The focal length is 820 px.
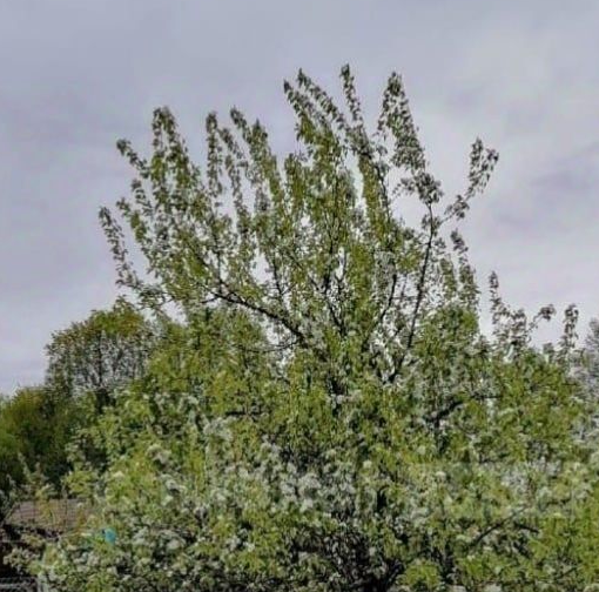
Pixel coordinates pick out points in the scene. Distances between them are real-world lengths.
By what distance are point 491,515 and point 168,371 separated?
2227mm

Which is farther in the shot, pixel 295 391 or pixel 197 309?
pixel 197 309

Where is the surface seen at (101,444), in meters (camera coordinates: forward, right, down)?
(5.19, -1.24, 0.93)

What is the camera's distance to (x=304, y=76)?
5319 millimetres

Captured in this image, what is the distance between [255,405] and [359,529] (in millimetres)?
992

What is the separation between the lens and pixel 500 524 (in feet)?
12.6

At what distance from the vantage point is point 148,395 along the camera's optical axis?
513cm

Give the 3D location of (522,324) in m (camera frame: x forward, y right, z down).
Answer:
(5.09, 1.39, 0.18)

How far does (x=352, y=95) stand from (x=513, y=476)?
2673mm

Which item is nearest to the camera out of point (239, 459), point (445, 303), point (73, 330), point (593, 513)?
point (593, 513)

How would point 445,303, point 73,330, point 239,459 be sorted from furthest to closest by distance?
point 73,330
point 445,303
point 239,459

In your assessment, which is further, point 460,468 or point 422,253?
point 422,253

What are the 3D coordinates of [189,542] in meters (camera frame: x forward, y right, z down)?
(4.47, -0.60, 1.35)

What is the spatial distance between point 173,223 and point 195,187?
277mm

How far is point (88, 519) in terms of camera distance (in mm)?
4983

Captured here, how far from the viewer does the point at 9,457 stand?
23830 millimetres

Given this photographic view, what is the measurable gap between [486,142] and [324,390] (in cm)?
201

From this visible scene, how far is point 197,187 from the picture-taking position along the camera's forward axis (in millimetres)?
5439

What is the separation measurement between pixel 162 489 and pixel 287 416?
2.50 feet

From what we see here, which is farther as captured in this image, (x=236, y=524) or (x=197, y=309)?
(x=197, y=309)

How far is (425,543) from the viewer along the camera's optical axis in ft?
13.3

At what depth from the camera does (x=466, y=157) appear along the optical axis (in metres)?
5.30

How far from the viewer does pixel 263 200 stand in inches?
216
